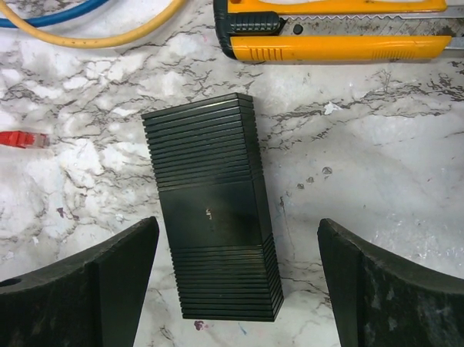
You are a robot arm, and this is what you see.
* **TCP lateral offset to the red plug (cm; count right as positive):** -18
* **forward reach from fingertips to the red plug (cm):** 11
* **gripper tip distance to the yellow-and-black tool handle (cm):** 11
